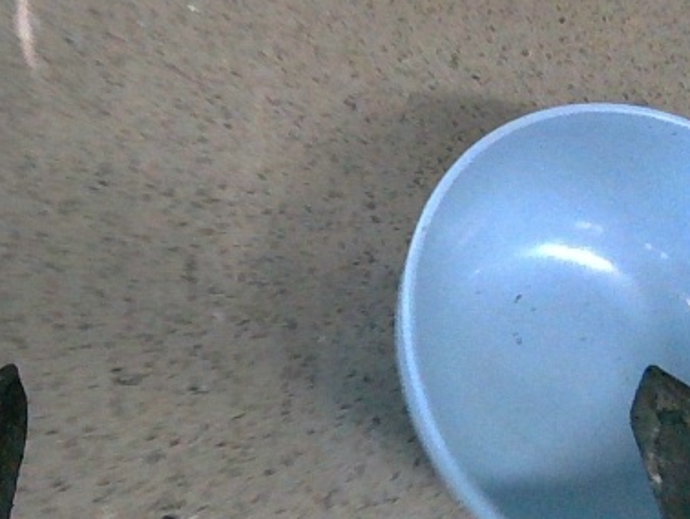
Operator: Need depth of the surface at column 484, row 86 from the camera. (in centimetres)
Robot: That's 28.2 centimetres.
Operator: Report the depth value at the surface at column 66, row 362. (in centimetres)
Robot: It's about 20.9 centimetres away.
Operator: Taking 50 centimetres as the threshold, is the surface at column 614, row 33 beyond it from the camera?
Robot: no
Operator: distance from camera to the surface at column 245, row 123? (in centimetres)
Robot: Roughly 25.3 centimetres.
